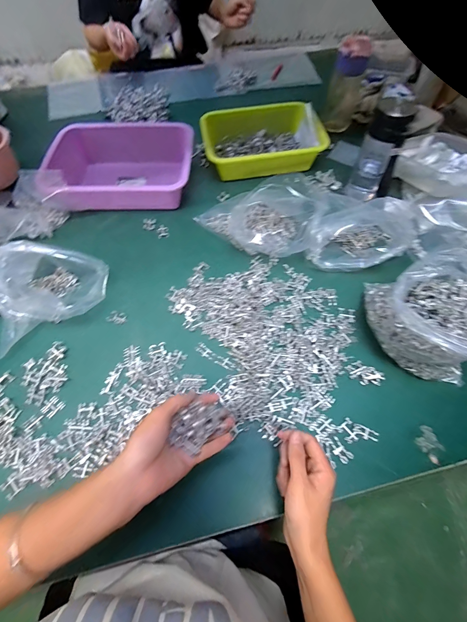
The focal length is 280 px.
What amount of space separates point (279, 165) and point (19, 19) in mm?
1643

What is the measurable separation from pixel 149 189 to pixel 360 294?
0.448 metres

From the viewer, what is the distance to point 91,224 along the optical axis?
1.942 feet

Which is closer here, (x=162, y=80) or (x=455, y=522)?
(x=162, y=80)

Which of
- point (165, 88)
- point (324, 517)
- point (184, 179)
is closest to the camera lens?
point (324, 517)

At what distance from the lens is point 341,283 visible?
0.511 metres

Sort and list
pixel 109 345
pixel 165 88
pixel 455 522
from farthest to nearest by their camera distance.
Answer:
pixel 455 522 → pixel 165 88 → pixel 109 345

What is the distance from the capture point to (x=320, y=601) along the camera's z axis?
0.889ft

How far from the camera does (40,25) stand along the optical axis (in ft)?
4.471

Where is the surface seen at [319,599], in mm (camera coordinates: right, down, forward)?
(83, 278, 271)

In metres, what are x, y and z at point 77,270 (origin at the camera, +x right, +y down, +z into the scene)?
(-0.290, -0.075, 0.525)

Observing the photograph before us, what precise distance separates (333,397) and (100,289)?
1.376 feet

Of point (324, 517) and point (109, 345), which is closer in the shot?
point (324, 517)

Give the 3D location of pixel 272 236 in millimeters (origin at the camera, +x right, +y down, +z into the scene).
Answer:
(75, -145, 547)

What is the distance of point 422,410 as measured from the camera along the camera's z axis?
15.95 inches

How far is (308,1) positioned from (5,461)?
222.2cm

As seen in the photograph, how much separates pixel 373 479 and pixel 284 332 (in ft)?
0.756

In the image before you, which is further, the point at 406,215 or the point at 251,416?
the point at 406,215

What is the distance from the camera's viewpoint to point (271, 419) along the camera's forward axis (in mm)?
401

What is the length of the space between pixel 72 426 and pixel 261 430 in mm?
269

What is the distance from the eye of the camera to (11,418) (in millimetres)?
415

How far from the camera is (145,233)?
0.589 m

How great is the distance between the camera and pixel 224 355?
45.4 centimetres
